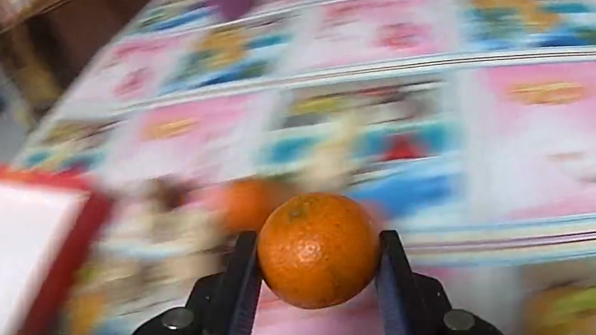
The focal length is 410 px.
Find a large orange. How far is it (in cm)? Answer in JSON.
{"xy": [318, 247], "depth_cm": 10.3}
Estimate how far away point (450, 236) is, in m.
0.19
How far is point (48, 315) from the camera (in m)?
0.20
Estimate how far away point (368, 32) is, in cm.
35.1
